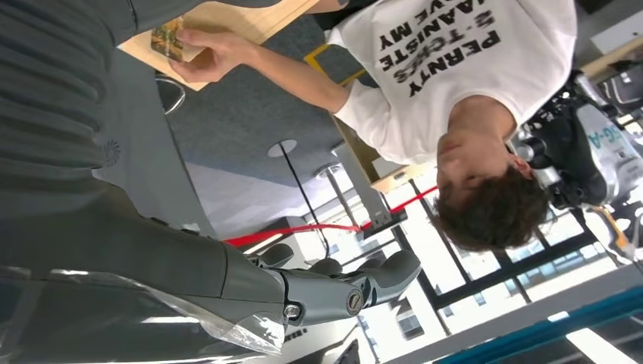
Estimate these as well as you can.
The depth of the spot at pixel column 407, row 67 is 81.0 cm.
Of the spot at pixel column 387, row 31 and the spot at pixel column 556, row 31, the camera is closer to the spot at pixel column 556, row 31.
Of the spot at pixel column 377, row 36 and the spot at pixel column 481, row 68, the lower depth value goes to the spot at pixel column 481, row 68.
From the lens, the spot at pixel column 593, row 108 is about 141.8 cm away.
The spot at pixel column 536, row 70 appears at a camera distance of 70.9 cm.
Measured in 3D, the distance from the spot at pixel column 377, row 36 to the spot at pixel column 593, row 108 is 119.8 cm.
